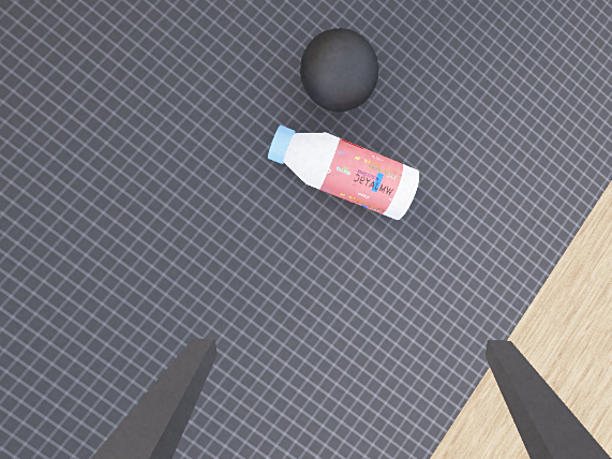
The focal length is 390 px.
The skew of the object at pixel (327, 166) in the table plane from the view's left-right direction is 21 degrees.
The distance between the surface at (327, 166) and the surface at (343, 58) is 0.08 m.
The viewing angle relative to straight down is 3 degrees.
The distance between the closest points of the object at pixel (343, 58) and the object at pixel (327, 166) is 0.02 m.
